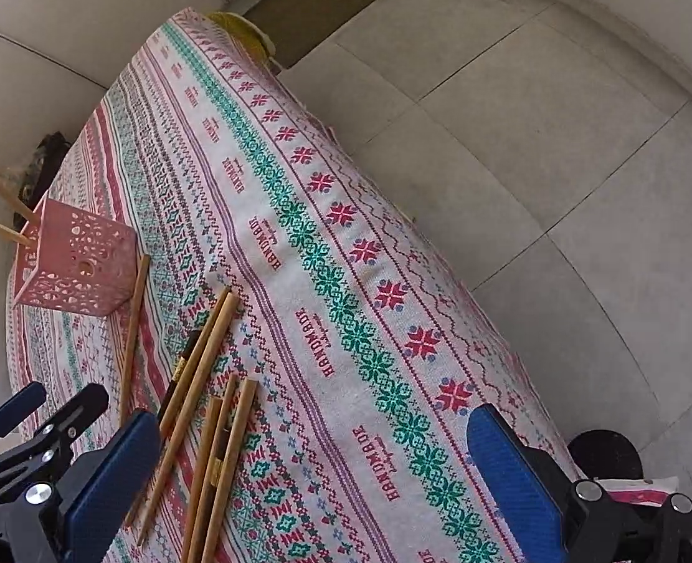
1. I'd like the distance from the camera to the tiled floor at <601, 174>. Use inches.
Measured from the camera, the tiled floor at <601, 174> is 16.5 inches away.
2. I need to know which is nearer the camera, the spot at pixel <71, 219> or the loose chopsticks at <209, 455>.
Between the spot at pixel <71, 219> and the loose chopsticks at <209, 455>, the one closer to the camera is the loose chopsticks at <209, 455>.
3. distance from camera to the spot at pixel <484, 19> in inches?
From the lens, the spot at pixel <484, 19> is about 21.3 inches away.
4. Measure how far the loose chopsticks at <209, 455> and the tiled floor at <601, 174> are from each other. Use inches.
The tiled floor at <601, 174> lies at a distance from the loose chopsticks at <209, 455> of about 21.3 inches.
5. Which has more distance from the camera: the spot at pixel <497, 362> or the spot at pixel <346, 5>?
As for the spot at pixel <346, 5> and the spot at pixel <497, 362>, the farther away is the spot at pixel <346, 5>.
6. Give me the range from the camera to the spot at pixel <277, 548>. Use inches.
The camera sees the spot at pixel <277, 548> at a depth of 7.0 inches.
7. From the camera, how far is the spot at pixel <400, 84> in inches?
In this image, the depth of the spot at pixel <400, 84> is roughly 23.4 inches.
